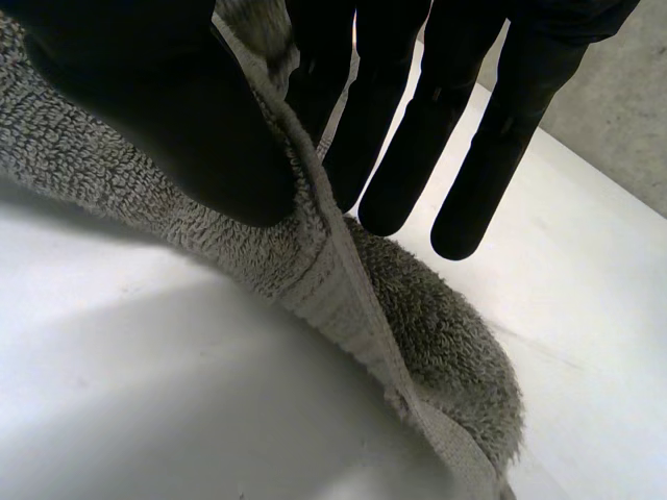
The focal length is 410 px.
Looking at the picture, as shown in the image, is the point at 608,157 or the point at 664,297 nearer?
the point at 664,297

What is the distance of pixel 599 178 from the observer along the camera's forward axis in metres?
0.539

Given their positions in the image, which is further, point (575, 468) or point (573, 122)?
point (573, 122)

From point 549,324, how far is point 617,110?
0.489 meters

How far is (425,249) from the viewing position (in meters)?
0.231

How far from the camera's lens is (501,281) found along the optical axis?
0.235 m

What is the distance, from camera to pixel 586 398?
190 mm

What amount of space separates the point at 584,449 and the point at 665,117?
1.782ft

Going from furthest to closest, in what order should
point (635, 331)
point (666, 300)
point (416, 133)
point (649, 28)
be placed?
point (649, 28) > point (666, 300) > point (635, 331) > point (416, 133)

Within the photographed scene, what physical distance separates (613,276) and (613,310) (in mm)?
54

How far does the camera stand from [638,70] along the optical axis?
0.533 m

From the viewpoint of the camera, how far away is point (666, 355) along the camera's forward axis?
250mm

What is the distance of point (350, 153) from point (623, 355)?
0.677ft

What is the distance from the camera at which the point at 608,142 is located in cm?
57.1

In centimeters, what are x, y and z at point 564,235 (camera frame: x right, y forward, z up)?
(18.5, 32.2, 0.8)

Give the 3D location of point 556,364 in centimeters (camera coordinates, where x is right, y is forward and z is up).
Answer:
(11.1, 20.0, -5.8)

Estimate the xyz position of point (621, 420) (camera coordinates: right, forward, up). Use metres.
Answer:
(0.135, 0.188, -0.081)

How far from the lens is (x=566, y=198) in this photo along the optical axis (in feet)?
1.304

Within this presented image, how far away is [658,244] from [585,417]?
34.0cm

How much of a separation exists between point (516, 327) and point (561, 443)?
5.9 centimetres

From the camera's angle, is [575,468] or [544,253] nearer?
[575,468]

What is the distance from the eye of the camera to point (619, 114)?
1.824ft

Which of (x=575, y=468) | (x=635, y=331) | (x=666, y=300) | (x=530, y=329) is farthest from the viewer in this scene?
(x=666, y=300)
